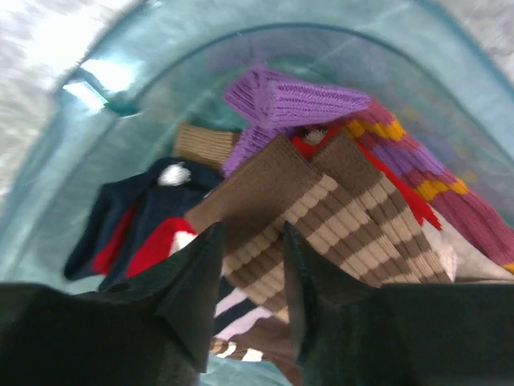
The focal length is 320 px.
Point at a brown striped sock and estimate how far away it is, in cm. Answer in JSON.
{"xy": [206, 146], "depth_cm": 16.2}
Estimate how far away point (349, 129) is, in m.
0.16
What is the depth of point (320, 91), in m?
0.12
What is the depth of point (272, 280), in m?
0.16
